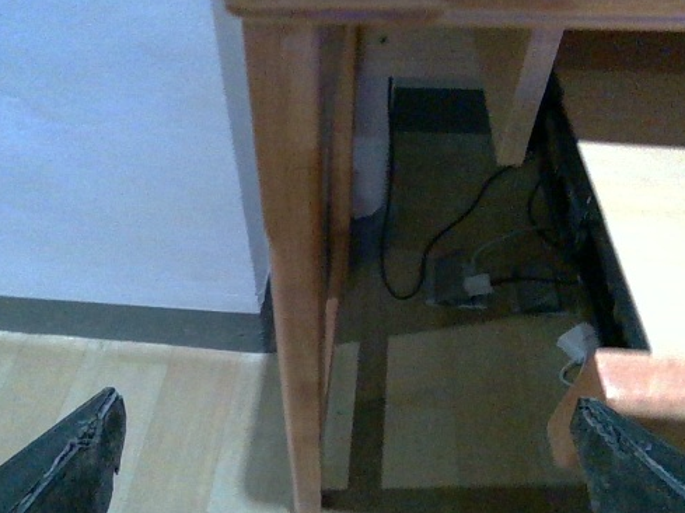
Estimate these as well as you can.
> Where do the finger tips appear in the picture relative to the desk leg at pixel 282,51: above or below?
below
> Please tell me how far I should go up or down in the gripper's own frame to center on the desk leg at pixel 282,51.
up: 1.5 inches
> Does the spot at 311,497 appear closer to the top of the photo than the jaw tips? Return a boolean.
false
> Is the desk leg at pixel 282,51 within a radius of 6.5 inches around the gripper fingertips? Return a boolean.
false
